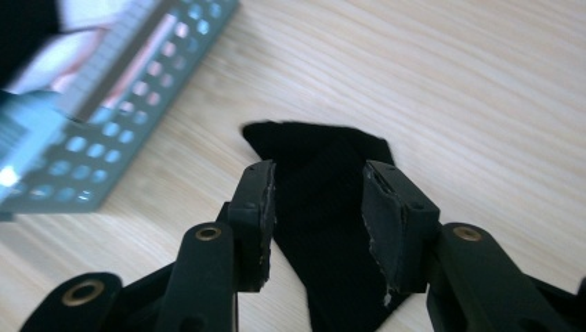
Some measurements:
So how far away from us is the point at (437, 163) in this picture? Answer: Looking through the camera, the point at (437, 163) is about 0.198 m away.
How distant is the point at (465, 60) from the basket at (104, 139)? Answer: The 3D distance between the basket at (104, 139) and the point at (465, 60) comes to 0.242 m.
So is the sock at (325, 222) further from the camera than 0.08 m, would you say? Answer: Yes
Give me the depth of the basket at (104, 139). Answer: The distance between the lens and the basket at (104, 139) is 0.176 m.
From the camera, how far is the point at (444, 310)? Answer: The point at (444, 310) lies at roughly 0.063 m from the camera.
Between the point at (465, 60) and the point at (527, 291), which is at greater depth? Answer: Given the point at (465, 60) and the point at (527, 291), the farther one from the lens is the point at (465, 60).
